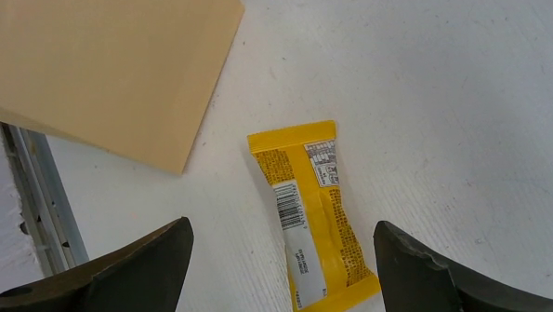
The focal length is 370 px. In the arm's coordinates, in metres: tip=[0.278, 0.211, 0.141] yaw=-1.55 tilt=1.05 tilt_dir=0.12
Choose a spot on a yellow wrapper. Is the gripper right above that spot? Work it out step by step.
Yellow wrapper: at (311, 225)
Where the gripper would land: (312, 235)
Gap right in the image ≈ 0.000 m
Gap up in the image ≈ 0.007 m
Image right, in the arm's axes = (cos(yaw), sin(yaw)) = (cos(-1.55), sin(-1.55)) = (0.021, -1.000)
Image up, in the arm's axes = (-sin(yaw), cos(yaw)) = (1.000, 0.021)
Move = gap right × image right + gap up × image up = 0.000 × (0.021, -1.000) + 0.007 × (1.000, 0.021) = (0.007, 0.000) m
Goal = tip + move = (0.278, 0.211) + (0.007, 0.000) = (0.285, 0.211) m
Length of the move = √(0.007² + 0.000²) = 0.007 m
Lined up (within 0.02 m)? 0.007 < 0.02, so yes
